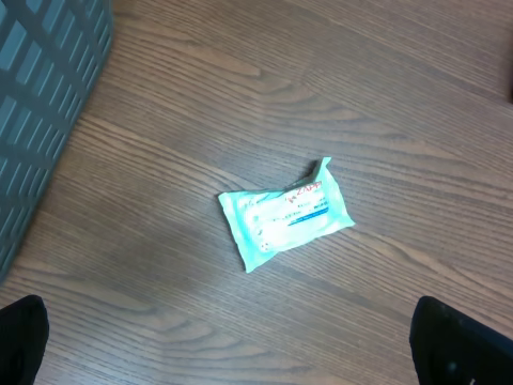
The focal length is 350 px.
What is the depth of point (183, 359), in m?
0.364
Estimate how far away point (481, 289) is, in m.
0.399
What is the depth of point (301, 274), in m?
0.380
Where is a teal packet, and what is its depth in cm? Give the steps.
Position in the image: (278, 218)
Opposite edges: (233, 234), (340, 193)
Span in pixels = √((340 - 233)² + (234 - 193)²) = 115 px
True span ≈ 12.3 cm
Distance from the camera = focal length · true span / span in pixels = 350 · 12.3 / 115 = 37.4 cm
